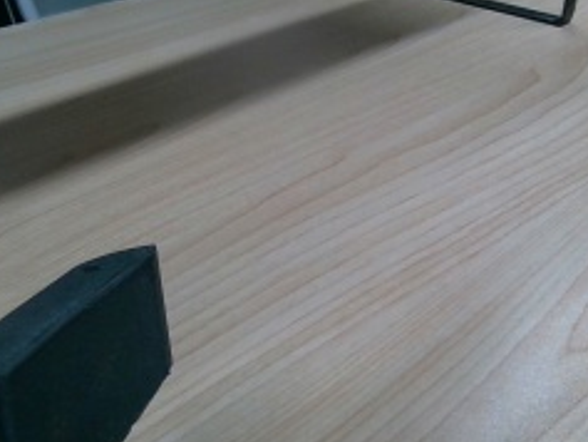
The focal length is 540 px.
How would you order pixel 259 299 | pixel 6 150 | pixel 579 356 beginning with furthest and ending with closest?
pixel 6 150
pixel 259 299
pixel 579 356

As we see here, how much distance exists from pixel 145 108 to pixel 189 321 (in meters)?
0.15

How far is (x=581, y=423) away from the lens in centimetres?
11.0

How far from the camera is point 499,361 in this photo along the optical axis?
127 millimetres

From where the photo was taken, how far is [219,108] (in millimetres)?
259

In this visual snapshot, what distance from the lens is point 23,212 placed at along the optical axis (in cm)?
20.9

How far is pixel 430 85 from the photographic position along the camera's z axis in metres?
0.25

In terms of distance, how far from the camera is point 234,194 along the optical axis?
201 mm

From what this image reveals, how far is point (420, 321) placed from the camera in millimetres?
141

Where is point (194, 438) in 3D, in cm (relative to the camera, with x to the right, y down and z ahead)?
(-2.2, 4.9, 12.4)

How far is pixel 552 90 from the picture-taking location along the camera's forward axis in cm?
23.7

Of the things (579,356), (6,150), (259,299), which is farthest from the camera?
(6,150)

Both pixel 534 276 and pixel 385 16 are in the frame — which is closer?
pixel 534 276

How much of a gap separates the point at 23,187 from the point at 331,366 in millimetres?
151

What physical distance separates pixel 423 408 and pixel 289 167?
11.6 cm

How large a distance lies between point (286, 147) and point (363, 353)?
0.11 metres

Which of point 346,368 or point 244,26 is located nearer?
point 346,368

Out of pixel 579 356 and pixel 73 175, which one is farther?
pixel 73 175

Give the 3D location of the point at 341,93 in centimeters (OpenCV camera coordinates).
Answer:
(2.3, -6.1, 25.8)

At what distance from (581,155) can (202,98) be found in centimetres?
17.5

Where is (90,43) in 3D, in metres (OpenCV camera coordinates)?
(-0.121, -0.107, 0.347)

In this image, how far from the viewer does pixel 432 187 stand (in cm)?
18.9

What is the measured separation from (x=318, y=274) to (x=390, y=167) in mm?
62
